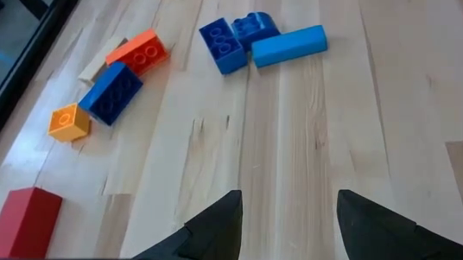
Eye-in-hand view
To pan the camera from the small red block at column 25, row 223 toward the orange block at column 142, row 53, which way should it turn, left or right?
Answer: right
To set a cup down right next to the orange block at column 142, row 53, which side of the image should it go on, left or right?
Answer: left
If the small red block at column 25, row 223 and the light blue bar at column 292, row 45 were accidentally swapped, on which side of the small red block at column 25, row 223 would the light blue bar then be, right or left?
Answer: left
